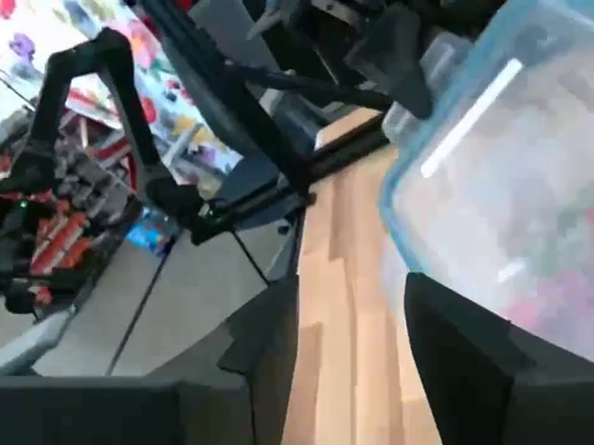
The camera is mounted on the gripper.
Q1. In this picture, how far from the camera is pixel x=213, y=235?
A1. ~0.818 meters.

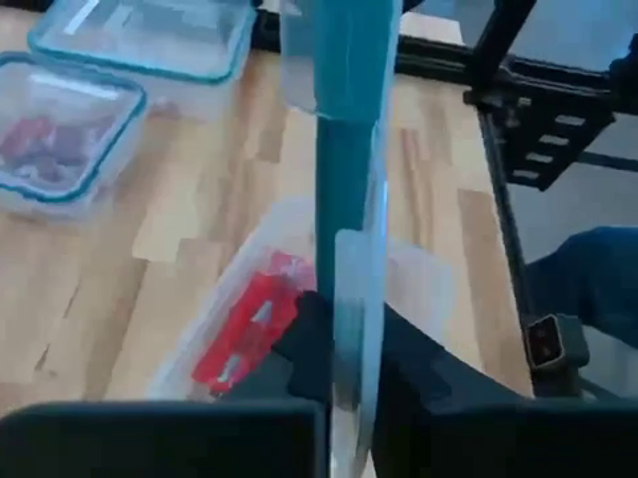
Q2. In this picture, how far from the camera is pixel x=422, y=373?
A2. ~0.066 meters.

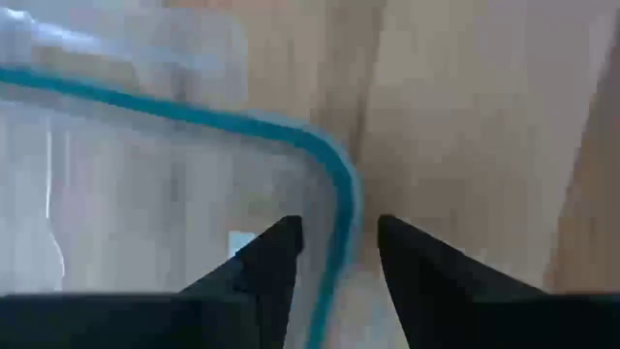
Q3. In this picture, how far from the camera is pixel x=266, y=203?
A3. ~0.116 meters.

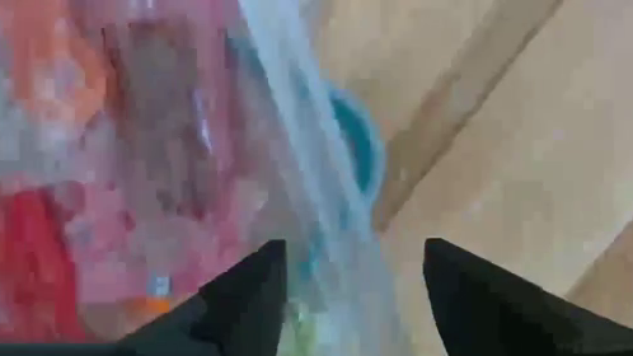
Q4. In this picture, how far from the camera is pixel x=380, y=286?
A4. ~0.155 meters.

